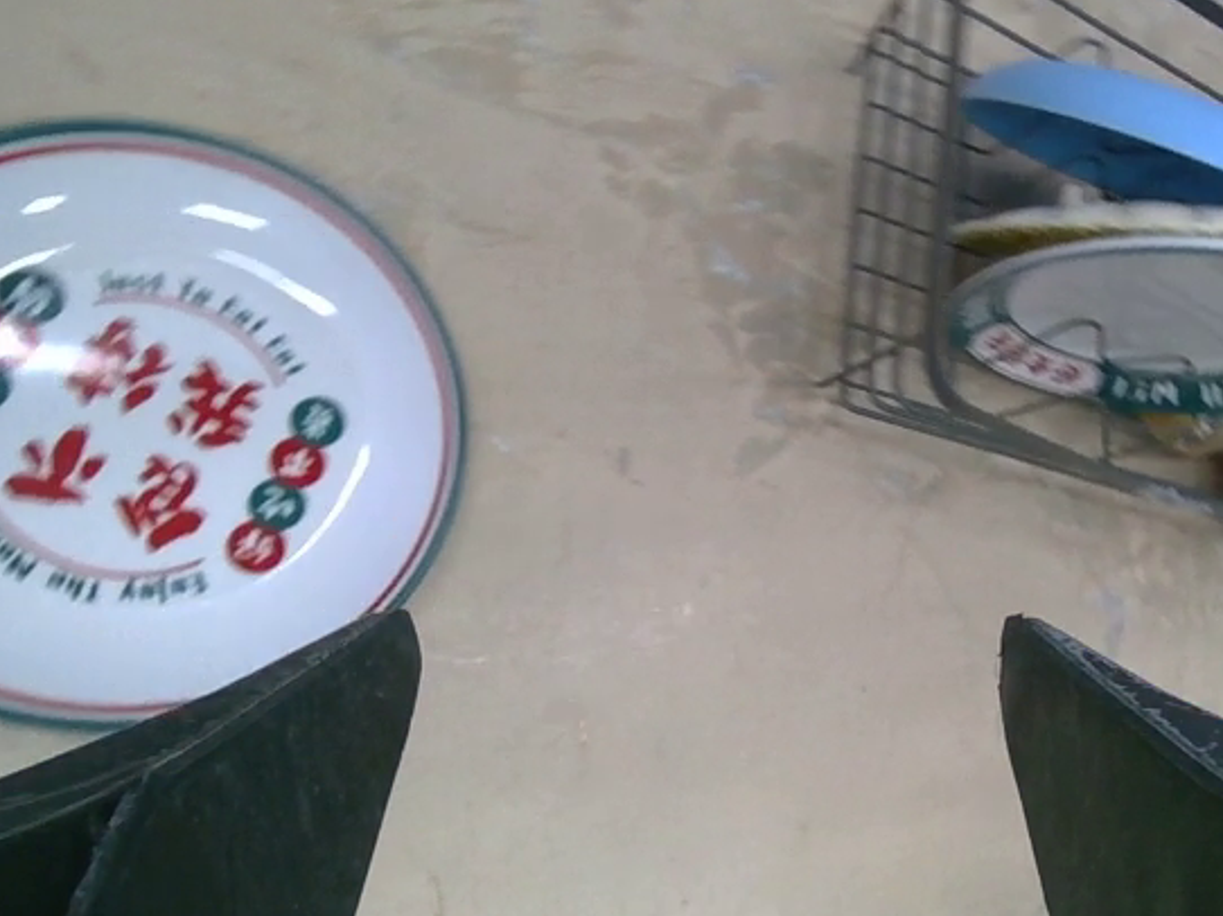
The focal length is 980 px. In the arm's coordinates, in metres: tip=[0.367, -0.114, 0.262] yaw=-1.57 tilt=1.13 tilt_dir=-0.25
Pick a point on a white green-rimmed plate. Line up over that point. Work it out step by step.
White green-rimmed plate: pixel (125, 386)
Where the gripper would land: (417, 670)
Error right in the picture ≈ -0.105 m
Error up in the picture ≈ 0.091 m
Picture right, in the arm's axes = (cos(yaw), sin(yaw)) = (cos(-1.57), sin(-1.57)) = (0.001, -1.000)
Picture up, in the arm's axes = (-sin(yaw), cos(yaw)) = (1.000, 0.001)
Move = error right × picture right + error up × picture up = -0.105 × (0.001, -1.000) + 0.091 × (1.000, 0.001) = (0.091, 0.105) m
New position = tip + move = (0.367, -0.114) + (0.091, 0.105) = (0.458, -0.009) m
Distance to move = √(0.091² + 0.105²) = 0.139 m
Lined up before the move (within 0.02 m)? 0.139 ≥ 0.02, so no
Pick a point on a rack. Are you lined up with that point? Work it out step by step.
Rack: pixel (910, 382)
Where the gripper would land: (417, 670)
Error right in the picture ≈ 0.229 m
Error up in the picture ≈ 0.150 m
Picture right, in the arm's axes = (cos(yaw), sin(yaw)) = (cos(-1.57), sin(-1.57)) = (0.001, -1.000)
Picture up, in the arm's axes = (-sin(yaw), cos(yaw)) = (1.000, 0.001)
Move = error right × picture right + error up × picture up = 0.229 × (0.001, -1.000) + 0.150 × (1.000, 0.001) = (0.150, -0.229) m
New position = tip + move = (0.367, -0.114) + (0.150, -0.229) = (0.517, -0.343) m
Distance to move = √(0.150² + (-0.229)²) = 0.274 m
Lined up (within 0.02 m)? 0.274 ≥ 0.02, so no
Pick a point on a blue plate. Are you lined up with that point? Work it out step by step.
Blue plate: pixel (1142, 138)
Where the gripper would land: (417, 670)
Error right in the picture ≈ 0.229 m
Error up in the picture ≈ 0.206 m
Picture right, in the arm's axes = (cos(yaw), sin(yaw)) = (cos(-1.57), sin(-1.57)) = (0.001, -1.000)
Picture up, in the arm's axes = (-sin(yaw), cos(yaw)) = (1.000, 0.001)
Move = error right × picture right + error up × picture up = 0.229 × (0.001, -1.000) + 0.206 × (1.000, 0.001) = (0.206, -0.229) m
New position = tip + move = (0.367, -0.114) + (0.206, -0.229) = (0.573, -0.343) m
Distance to move = √(0.206² + (-0.229)²) = 0.308 m
Lined up (within 0.02 m)? 0.308 ≥ 0.02, so no
